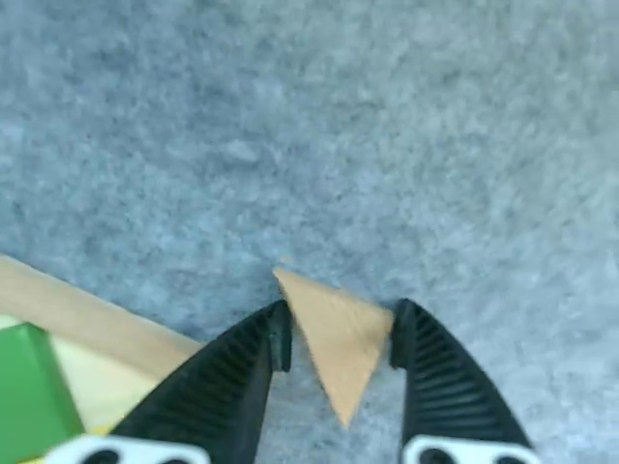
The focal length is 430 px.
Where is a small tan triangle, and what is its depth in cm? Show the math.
Pixel: (337, 353)
Endpoints: (309, 349), (392, 313)
Span in pixels = √((392 - 309)² + (349 - 313)²) = 90 px
True span ≈ 2.5 cm
Distance from the camera = focal length · true span / span in pixels = 430 · 2.5 / 90 = 11.9 cm
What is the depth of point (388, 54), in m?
0.111
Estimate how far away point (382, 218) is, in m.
0.116
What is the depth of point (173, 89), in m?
0.111
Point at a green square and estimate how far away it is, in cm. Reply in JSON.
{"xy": [26, 398], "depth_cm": 11.3}
